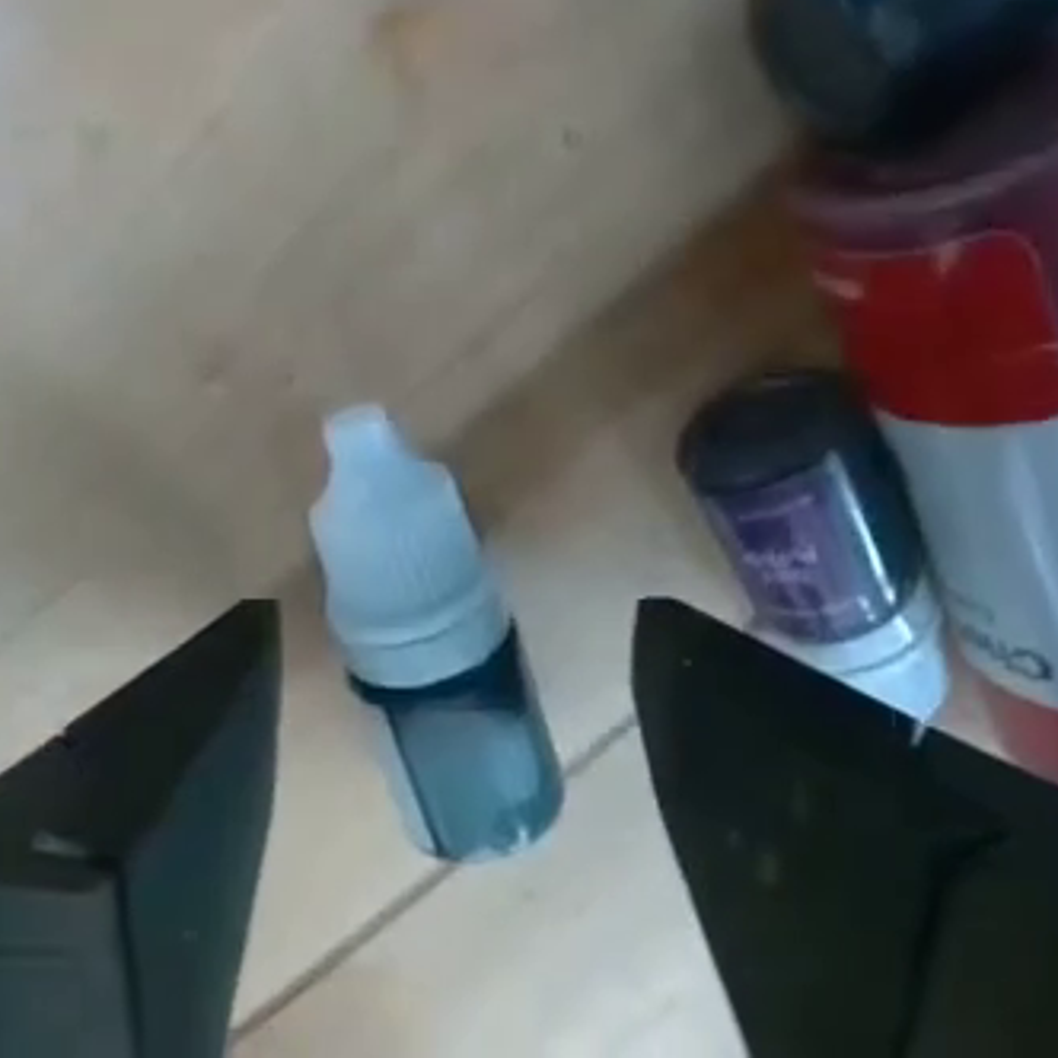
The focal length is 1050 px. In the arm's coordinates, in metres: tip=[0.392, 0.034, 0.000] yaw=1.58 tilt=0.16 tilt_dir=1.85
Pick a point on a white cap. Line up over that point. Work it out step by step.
White cap: at (419, 610)
Spot straight below the gripper: (481, 658)
Gap right in the picture ~ -0.008 m
Gap up in the picture ~ 0.008 m
Picture right, in the arm's axes = (cos(yaw), sin(yaw)) = (cos(1.58), sin(1.58)) = (-0.009, 1.000)
Picture up, in the arm's axes = (-sin(yaw), cos(yaw)) = (-1.000, -0.009)
Move = gap right * picture right + gap up * picture up = -0.008 * (-0.009, 1.000) + 0.008 * (-1.000, -0.009) = (-0.008, -0.008) m
Goal = tip + move = (0.392, 0.034) + (-0.008, -0.008) = (0.384, 0.026) m
Distance to move = sqrt((-0.008)**2 + (-0.008)**2) = 0.011 m
Lined up before the move (within 0.02 m)? 0.011 < 0.02, so yes
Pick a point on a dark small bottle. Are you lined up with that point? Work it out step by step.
Dark small bottle: at (906, 4)
Spot straight below the gripper: (481, 658)
Gap right in the picture ~ 0.032 m
Gap up in the picture ~ 0.063 m
Picture right, in the arm's axes = (cos(yaw), sin(yaw)) = (cos(1.58), sin(1.58)) = (-0.009, 1.000)
Picture up, in the arm's axes = (-sin(yaw), cos(yaw)) = (-1.000, -0.009)
Move = gap right * picture right + gap up * picture up = 0.032 * (-0.009, 1.000) + 0.063 * (-1.000, -0.009) = (-0.063, 0.031) m
Goal = tip + move = (0.392, 0.034) + (-0.063, 0.031) = (0.329, 0.065) m
Distance to move = sqrt((-0.063)**2 + 0.031**2) = 0.070 m
Lined up (within 0.02 m)? 0.070 >= 0.02, so no
